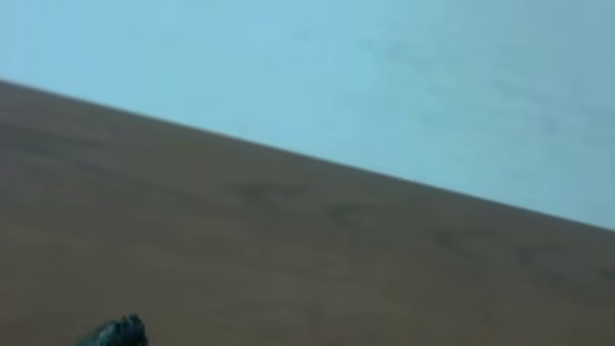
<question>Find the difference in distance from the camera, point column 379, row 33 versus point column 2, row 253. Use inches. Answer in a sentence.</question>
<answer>From the camera, point column 379, row 33 is more distant than point column 2, row 253 by 5.9 inches.</answer>
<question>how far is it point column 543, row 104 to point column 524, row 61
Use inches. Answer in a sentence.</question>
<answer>The 3D distance between point column 543, row 104 and point column 524, row 61 comes to 2.3 inches.</answer>
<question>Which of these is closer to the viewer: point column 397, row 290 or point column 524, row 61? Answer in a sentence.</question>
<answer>Comparing point column 397, row 290 and point column 524, row 61, the smaller distance from the camera belongs to point column 397, row 290.</answer>
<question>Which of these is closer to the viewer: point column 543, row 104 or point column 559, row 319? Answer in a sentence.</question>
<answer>Of point column 543, row 104 and point column 559, row 319, the shallower in depth is point column 559, row 319.</answer>
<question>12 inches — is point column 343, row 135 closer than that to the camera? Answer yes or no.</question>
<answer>no</answer>
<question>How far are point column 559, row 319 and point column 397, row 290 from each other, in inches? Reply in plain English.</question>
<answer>Straight-line distance, point column 559, row 319 to point column 397, row 290: 6.3 inches.</answer>
